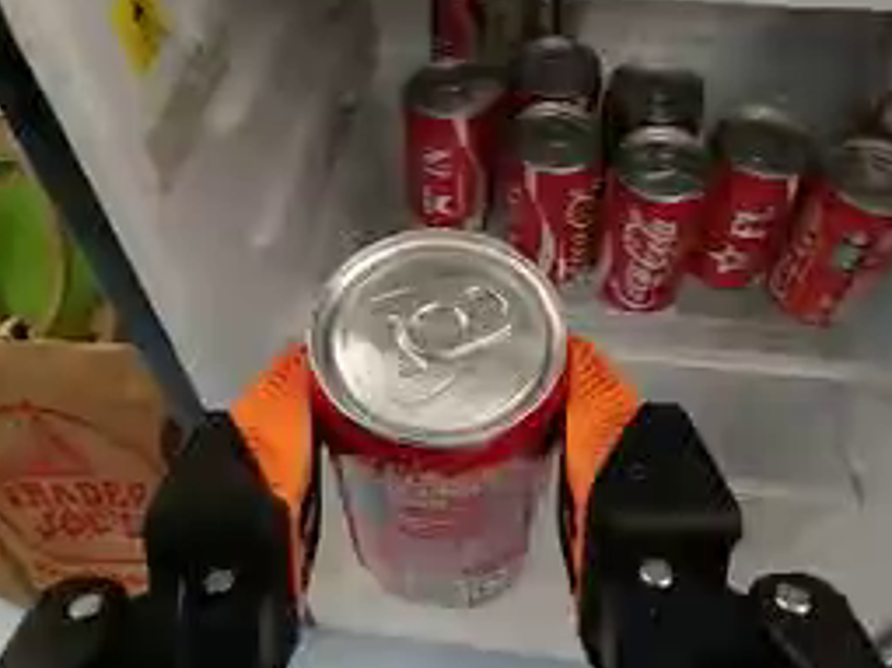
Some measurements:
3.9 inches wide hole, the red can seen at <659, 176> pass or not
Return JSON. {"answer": true}
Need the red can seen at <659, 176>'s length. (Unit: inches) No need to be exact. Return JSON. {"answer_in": 4}
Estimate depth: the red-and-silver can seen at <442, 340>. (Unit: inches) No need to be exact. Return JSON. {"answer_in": 7}
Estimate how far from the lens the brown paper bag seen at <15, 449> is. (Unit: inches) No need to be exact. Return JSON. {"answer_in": 26}
